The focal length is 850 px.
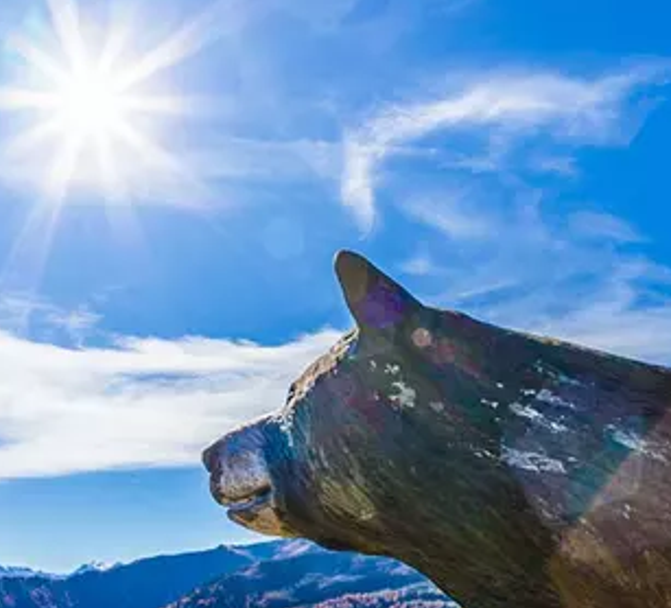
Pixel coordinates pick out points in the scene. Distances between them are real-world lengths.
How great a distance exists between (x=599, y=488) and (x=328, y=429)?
1.73m

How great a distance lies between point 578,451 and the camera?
175 inches

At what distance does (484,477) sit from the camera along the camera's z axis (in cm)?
463

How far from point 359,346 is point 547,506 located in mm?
1488

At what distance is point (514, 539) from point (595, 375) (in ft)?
3.40

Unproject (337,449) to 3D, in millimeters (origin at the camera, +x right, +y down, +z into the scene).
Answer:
(26, 911, 5229)

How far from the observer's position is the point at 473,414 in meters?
4.69

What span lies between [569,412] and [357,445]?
4.32 feet

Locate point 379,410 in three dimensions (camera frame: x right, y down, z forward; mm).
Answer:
(270, 643, 5016)

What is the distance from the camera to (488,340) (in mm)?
4885

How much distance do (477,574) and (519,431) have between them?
3.17 feet

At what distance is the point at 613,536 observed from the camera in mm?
4343

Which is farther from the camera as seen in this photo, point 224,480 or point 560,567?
point 224,480

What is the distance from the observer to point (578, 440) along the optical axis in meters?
4.46

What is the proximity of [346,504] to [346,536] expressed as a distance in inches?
15.3

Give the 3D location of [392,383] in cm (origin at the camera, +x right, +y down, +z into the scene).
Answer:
(35, 49, 500)

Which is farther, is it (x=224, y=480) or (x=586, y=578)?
(x=224, y=480)

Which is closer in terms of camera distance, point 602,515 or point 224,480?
point 602,515

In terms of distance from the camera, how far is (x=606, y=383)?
15.1ft

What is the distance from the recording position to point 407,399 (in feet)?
16.1

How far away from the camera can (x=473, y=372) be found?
4.78 m
